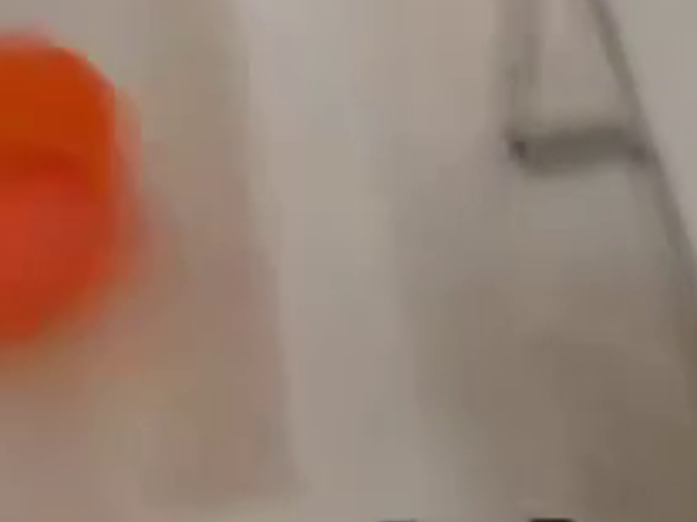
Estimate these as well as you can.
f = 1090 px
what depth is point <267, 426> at 38.2cm or so.
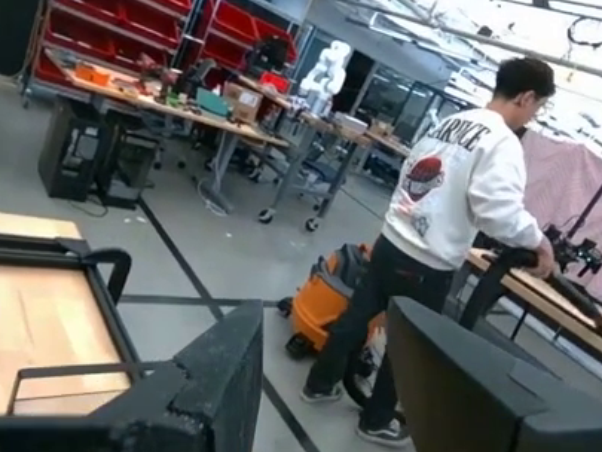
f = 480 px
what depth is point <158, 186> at 368.7cm or so.
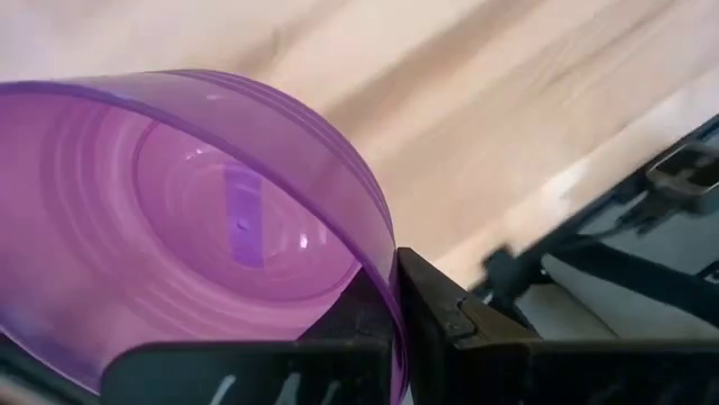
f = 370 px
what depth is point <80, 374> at 12.3cm or so.
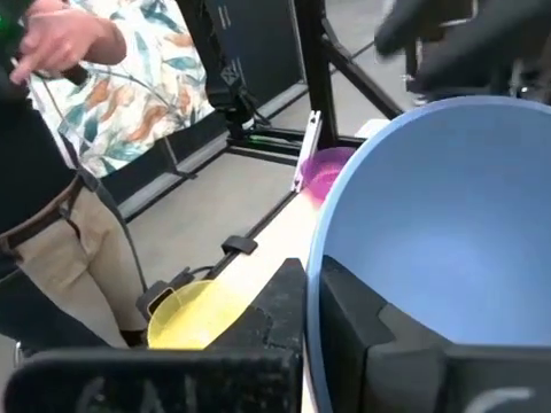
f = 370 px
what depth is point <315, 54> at 61.2cm or so.
